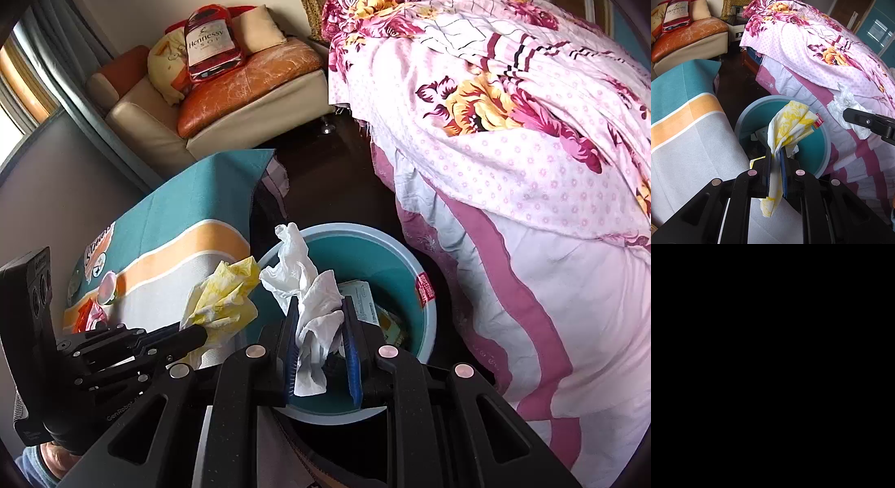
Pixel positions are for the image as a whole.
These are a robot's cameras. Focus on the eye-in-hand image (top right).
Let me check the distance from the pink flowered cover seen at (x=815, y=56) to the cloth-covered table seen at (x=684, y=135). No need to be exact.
0.37 m
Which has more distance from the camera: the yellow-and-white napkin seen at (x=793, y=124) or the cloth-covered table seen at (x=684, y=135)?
the cloth-covered table
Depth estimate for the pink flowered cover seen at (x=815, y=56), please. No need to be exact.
0.28 m
